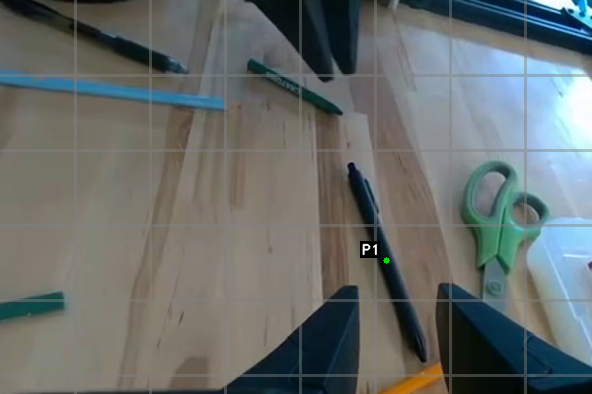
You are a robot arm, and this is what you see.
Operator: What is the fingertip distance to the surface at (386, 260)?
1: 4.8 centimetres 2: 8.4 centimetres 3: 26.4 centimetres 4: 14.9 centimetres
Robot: 4: 14.9 centimetres
